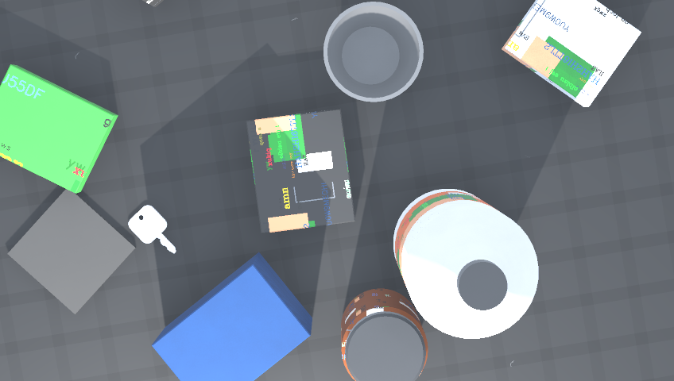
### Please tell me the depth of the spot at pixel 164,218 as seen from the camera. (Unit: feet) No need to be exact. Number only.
4

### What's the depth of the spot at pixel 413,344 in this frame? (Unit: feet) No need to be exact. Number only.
4

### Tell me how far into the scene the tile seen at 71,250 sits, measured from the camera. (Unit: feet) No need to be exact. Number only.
4

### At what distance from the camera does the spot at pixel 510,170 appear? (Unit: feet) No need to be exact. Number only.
4

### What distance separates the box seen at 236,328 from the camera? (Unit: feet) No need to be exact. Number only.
4

